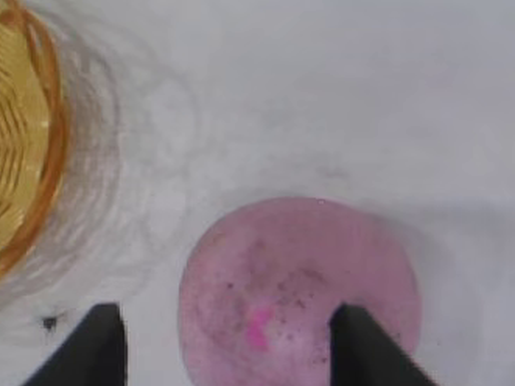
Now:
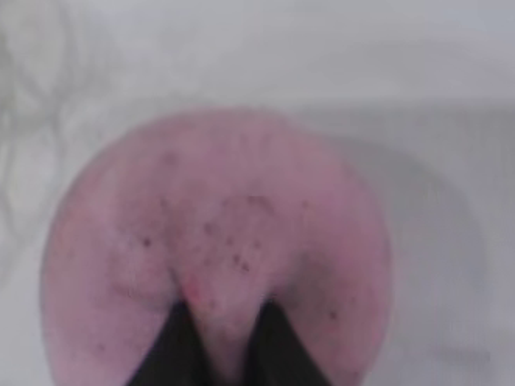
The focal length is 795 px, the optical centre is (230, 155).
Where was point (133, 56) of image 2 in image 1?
[242, 131]
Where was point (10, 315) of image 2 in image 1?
[147, 309]
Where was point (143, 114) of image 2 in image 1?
[249, 170]
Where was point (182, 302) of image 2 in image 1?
moved
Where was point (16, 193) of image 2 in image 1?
[154, 223]
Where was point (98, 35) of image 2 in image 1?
[218, 115]
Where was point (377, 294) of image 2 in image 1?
[412, 297]
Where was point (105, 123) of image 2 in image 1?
[221, 176]
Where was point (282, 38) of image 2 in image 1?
[348, 122]
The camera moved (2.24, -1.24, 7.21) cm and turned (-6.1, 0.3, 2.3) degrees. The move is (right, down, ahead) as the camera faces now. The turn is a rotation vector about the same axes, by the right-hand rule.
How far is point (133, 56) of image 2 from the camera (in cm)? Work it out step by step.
Same point in image 1: (242, 131)
Lens distortion: small
With the camera's turn undone = (242, 131) rotated by (6.1, -0.3, -2.3) degrees = (235, 45)
Parallax in x = 235 - 133 = 102 px
Pixels from centre = 235 - 230 = 5 px
Depth = (focal length · move right - pixels from centre · move ahead) / parallax = (795 · 2.24 - 5 · 7.21) / 102 = (1780.8 - 36.05) / 102 = 1744.75 / 102 = 17.1 cm
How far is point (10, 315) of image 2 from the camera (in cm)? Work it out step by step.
Same point in image 1: (147, 309)
Lens distortion: small
With the camera's turn undone = (147, 309) rotated by (6.1, -0.3, -2.3) degrees = (149, 226)
Parallax in x = 149 - 10 = 139 px
Pixels from centre = 149 - 230 = -81 px
Depth = (focal length · move right - pixels from centre · move ahead) / parallax = (795 · 2.24 - (-81) · 7.21) / 139 = (1780.8 - (-584.01)) / 139 = 2364.81 / 139 = 17.0 cm
